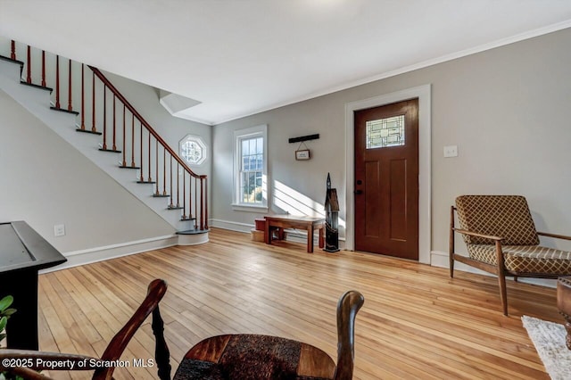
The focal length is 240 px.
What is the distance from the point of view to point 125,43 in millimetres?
2596

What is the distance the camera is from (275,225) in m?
4.10

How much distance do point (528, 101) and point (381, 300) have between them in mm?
2490

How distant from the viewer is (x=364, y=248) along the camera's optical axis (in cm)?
360

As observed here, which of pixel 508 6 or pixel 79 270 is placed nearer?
pixel 508 6

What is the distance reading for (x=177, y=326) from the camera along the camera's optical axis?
1727 mm

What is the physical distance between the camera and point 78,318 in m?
1.84

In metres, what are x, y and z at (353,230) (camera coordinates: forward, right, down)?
(3.69, 1.03, 0.61)

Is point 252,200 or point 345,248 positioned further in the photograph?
point 252,200

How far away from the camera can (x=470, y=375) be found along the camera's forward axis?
1269 mm

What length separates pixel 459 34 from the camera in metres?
2.46

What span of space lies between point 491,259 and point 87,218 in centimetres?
449

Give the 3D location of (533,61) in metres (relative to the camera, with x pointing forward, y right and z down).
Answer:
(2.45, 2.49, -1.29)

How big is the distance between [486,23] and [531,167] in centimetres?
147

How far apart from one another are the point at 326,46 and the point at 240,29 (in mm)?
931

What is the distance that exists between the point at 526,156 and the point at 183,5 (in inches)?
140

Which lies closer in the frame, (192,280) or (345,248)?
(192,280)

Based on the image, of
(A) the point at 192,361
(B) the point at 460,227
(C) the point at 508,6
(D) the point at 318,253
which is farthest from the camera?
(D) the point at 318,253

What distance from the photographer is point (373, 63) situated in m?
3.05

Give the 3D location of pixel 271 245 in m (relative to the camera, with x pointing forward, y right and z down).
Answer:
(4.05, -0.23, 0.93)

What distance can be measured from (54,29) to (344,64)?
10.1 feet

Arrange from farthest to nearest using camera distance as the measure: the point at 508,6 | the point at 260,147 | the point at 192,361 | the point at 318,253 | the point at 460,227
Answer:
the point at 260,147, the point at 318,253, the point at 460,227, the point at 508,6, the point at 192,361

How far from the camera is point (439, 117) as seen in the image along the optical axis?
9.73ft
